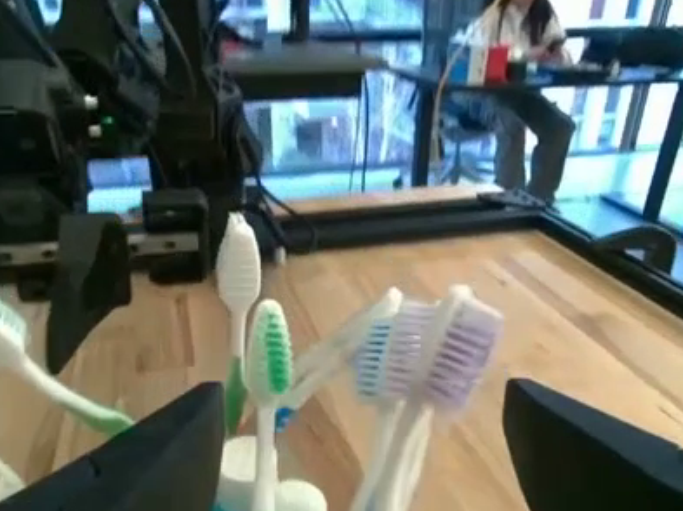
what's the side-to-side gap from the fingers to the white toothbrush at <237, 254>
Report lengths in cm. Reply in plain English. Centering the tool tip on the white toothbrush at <237, 254> calls for a sideways translation of 3.9 cm to the left.
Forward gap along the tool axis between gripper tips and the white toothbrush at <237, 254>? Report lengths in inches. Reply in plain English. The forward distance from the fingertips along the gripper's pointing direction to the white toothbrush at <237, 254> is 3.4 in.
